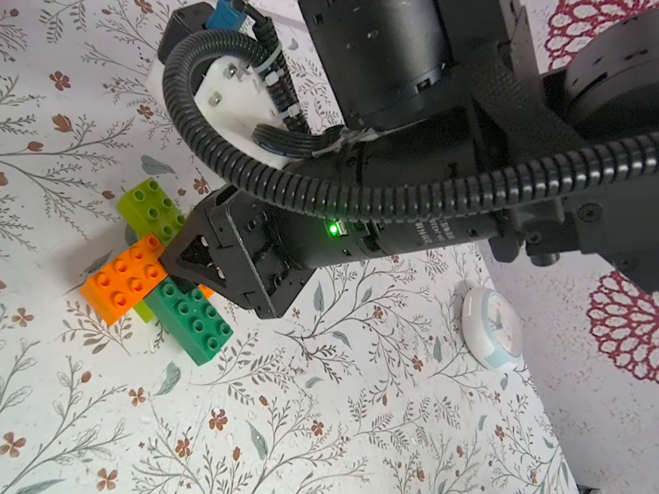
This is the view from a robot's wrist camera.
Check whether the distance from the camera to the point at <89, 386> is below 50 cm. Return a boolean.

true

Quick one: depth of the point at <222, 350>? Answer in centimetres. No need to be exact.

36 cm, roughly.

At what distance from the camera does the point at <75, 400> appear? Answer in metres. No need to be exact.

Roughly 0.27 m from the viewpoint.

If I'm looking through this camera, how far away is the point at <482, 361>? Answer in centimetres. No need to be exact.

It's roughly 63 cm from the lens.

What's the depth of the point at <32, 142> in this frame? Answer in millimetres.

The camera is 318 mm from the point at <32, 142>.

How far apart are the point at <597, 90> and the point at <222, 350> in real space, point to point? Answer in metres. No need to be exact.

Approximately 0.29 m.

